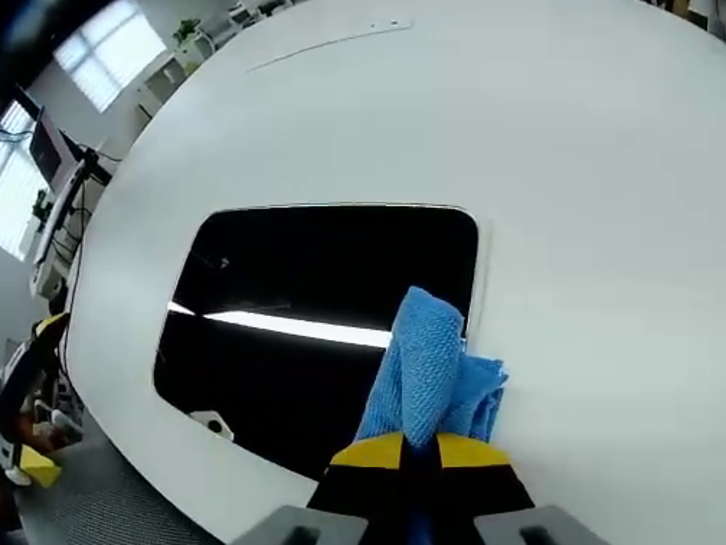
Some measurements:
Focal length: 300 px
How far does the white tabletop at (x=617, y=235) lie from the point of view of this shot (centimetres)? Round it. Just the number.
13

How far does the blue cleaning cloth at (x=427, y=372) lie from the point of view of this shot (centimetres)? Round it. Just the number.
9

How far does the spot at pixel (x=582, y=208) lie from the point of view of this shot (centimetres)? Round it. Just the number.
14

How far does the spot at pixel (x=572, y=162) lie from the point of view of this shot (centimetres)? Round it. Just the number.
16

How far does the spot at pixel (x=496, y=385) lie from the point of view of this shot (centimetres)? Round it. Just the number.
10

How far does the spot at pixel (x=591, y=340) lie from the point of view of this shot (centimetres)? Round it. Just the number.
11

